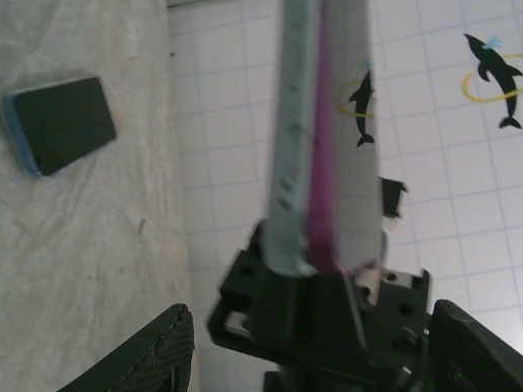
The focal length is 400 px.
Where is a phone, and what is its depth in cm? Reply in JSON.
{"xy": [58, 123], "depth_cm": 35.1}
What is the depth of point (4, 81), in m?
0.316
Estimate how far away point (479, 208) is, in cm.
67.2
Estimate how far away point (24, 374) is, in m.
0.293
